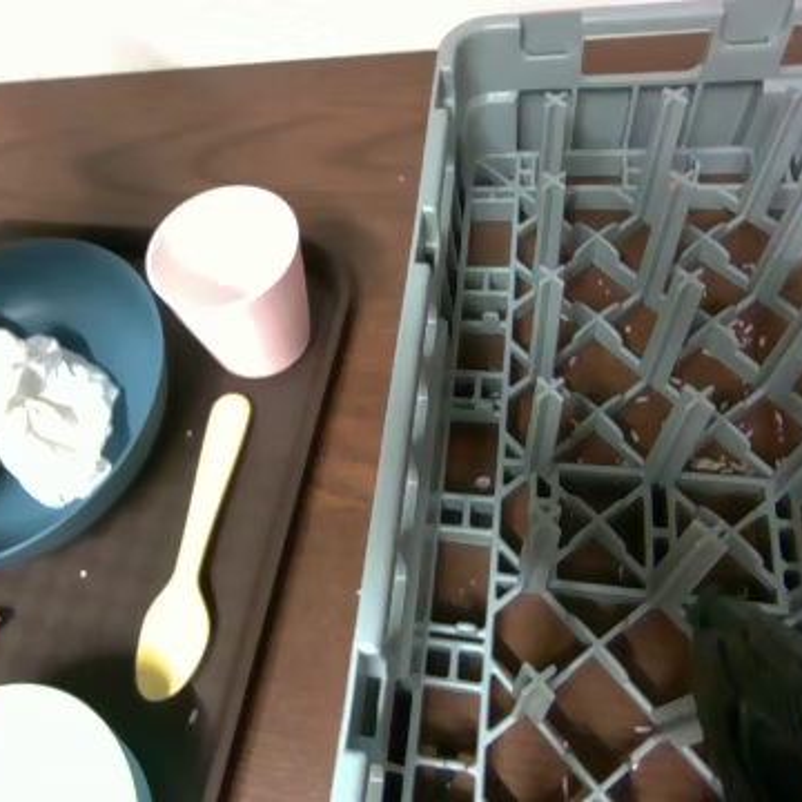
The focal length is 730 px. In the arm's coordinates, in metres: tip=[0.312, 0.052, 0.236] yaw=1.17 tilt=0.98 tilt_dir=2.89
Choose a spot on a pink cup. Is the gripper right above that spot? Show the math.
Pink cup: at (223, 252)
Going straight down, the gripper lands at: (441, 775)
Offset right in the image ≈ -0.091 m
Offset up in the image ≈ 0.240 m
Image right, in the arm's axes = (cos(yaw), sin(yaw)) = (cos(1.17), sin(1.17)) = (0.390, 0.921)
Image up, in the arm's axes = (-sin(yaw), cos(yaw)) = (-0.921, 0.390)
Move = offset right · image right + offset up · image up = -0.091 · (0.390, 0.921) + 0.240 · (-0.921, 0.390) = (-0.257, 0.010) m
Target = tip + move = (0.312, 0.052) + (-0.257, 0.010) = (0.055, 0.062) m
Distance to move = √((-0.257)² + 0.010²) = 0.257 m
Lined up (within 0.02 m)? 0.257 ≥ 0.02, so no
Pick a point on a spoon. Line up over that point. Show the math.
Spoon: at (174, 636)
Going straight down, the gripper lands at: (441, 775)
Offset right in the image ≈ -0.120 m
Offset up in the image ≈ 0.059 m
Image right, in the arm's axes = (cos(yaw), sin(yaw)) = (cos(1.17), sin(1.17)) = (0.390, 0.921)
Image up, in the arm's axes = (-sin(yaw), cos(yaw)) = (-0.921, 0.390)
Move = offset right · image right + offset up · image up = -0.120 · (0.390, 0.921) + 0.059 · (-0.921, 0.390) = (-0.101, -0.088) m
Target = tip + move = (0.312, 0.052) + (-0.101, -0.088) = (0.211, -0.036) m
Distance to move = √((-0.101)² + (-0.088)²) = 0.134 m
Already lined up (within 0.02 m)? 0.134 ≥ 0.02, so no
